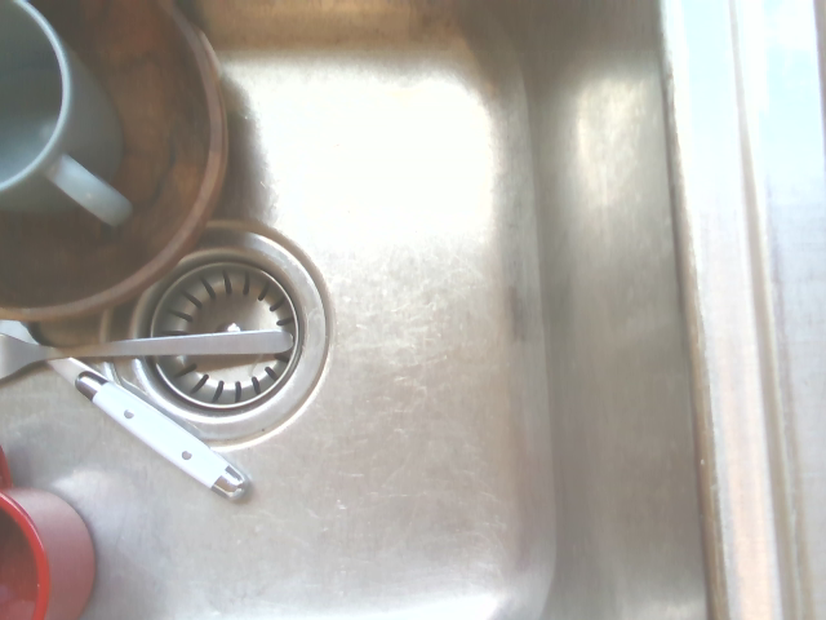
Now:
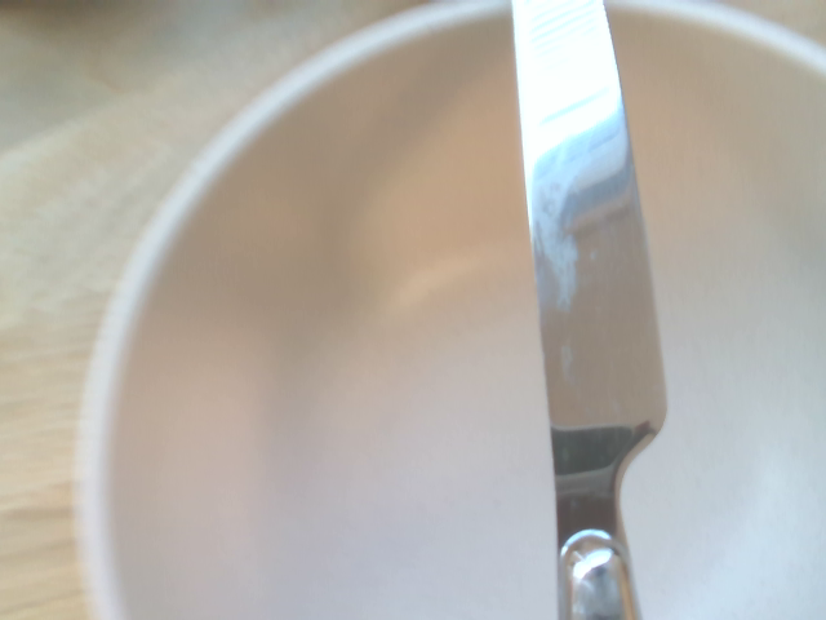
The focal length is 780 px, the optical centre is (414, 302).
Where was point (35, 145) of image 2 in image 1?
out of view
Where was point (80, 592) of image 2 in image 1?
out of view
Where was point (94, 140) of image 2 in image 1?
out of view
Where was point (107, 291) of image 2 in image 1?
out of view
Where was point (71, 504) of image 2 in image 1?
out of view
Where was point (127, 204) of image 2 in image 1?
out of view
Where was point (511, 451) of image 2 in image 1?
out of view
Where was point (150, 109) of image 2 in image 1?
out of view
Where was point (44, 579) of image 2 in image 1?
out of view
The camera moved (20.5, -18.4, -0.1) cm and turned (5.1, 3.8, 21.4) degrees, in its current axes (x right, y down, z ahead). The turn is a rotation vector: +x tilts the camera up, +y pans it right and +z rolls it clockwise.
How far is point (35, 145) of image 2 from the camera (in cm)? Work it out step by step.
In image 1: out of view, so can't triangulate
Estimated depth: about 23.8 cm
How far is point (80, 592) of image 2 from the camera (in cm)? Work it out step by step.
In image 1: out of view, so can't triangulate
Estimated depth: about 22.6 cm
